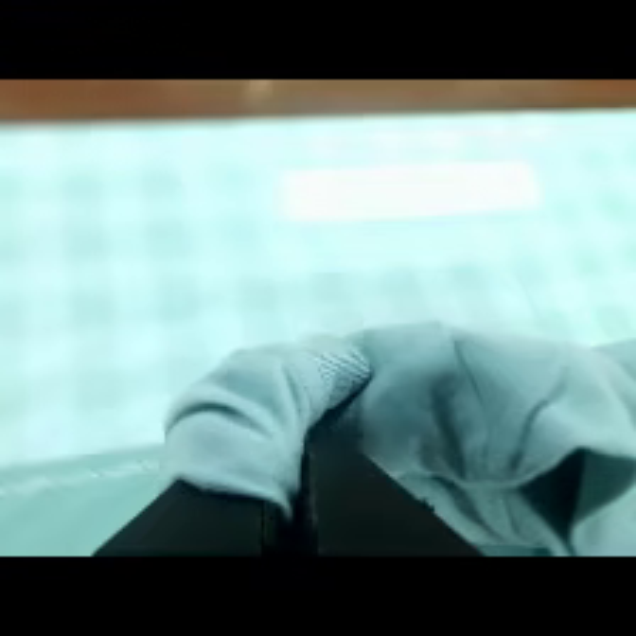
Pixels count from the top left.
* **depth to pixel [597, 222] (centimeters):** 78.2
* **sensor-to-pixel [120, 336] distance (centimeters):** 59.7
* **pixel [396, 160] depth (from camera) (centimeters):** 75.9
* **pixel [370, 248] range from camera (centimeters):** 70.0
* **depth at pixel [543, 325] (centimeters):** 69.7
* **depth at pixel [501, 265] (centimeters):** 72.4
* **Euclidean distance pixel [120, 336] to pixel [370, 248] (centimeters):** 26.7
